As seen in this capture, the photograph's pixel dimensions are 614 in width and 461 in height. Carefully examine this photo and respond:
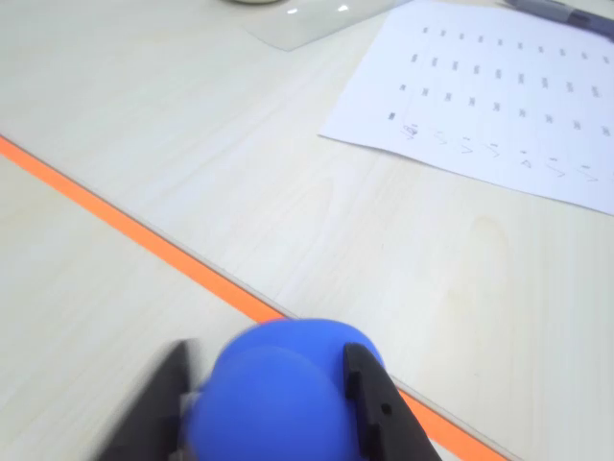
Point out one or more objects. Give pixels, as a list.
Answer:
- blue duck (278,395)
- printed sheet (488,95)

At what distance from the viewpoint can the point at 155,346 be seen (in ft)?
0.48
